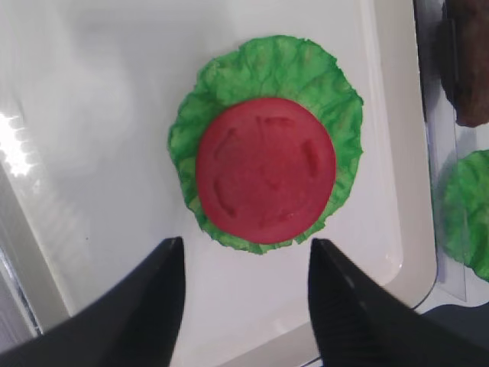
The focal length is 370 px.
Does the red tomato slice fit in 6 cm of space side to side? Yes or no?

no

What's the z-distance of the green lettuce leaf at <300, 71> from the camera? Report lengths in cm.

20.8

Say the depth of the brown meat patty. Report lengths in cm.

20.2

